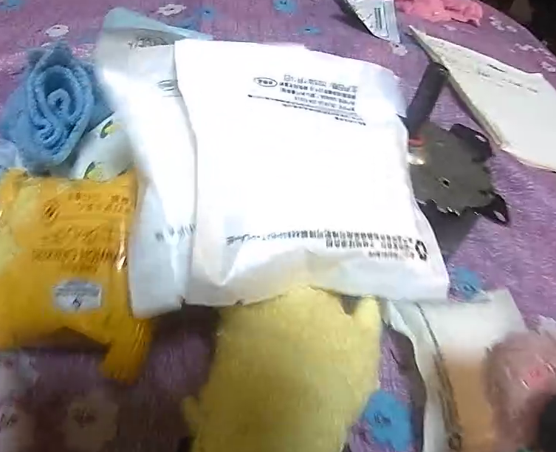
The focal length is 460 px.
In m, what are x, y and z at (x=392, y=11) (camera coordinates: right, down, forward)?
(0.113, -0.221, 0.411)

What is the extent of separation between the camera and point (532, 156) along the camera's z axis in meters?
0.292

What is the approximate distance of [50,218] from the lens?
11.7cm

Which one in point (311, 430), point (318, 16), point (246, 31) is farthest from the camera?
point (318, 16)

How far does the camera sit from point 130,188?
0.393ft

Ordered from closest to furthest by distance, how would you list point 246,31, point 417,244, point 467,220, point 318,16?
1. point 417,244
2. point 467,220
3. point 246,31
4. point 318,16

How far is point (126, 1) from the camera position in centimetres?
34.6

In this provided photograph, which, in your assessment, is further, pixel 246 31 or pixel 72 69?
pixel 246 31

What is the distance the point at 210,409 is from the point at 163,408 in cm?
3.9

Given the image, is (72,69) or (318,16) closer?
(72,69)

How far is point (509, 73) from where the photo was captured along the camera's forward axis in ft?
1.368

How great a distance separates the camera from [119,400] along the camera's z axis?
127 mm

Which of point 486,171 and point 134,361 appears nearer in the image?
point 134,361

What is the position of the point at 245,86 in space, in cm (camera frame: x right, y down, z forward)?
(-0.9, -4.0, 12.3)

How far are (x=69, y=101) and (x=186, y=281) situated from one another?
0.300 ft

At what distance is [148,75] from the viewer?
4.60 inches

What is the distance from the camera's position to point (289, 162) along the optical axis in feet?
0.383

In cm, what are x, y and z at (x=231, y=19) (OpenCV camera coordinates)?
(-3.5, -16.9, 33.9)

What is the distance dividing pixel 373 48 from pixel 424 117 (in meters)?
0.231

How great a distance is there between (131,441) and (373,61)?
1.016ft

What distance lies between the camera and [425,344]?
0.155 m

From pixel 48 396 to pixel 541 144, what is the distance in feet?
1.178
